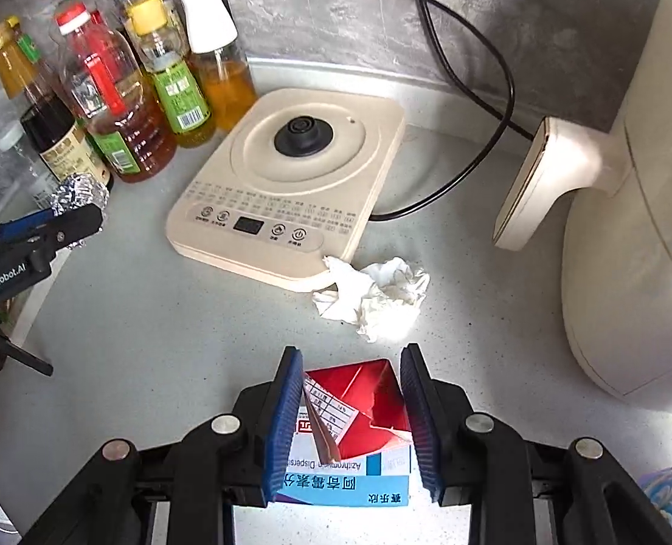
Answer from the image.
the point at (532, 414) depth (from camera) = 21.4 cm
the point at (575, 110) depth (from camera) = 27.1 cm
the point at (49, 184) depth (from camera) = 33.9 cm
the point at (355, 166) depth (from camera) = 30.5 cm
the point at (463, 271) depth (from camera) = 27.5 cm
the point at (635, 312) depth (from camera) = 15.0 cm
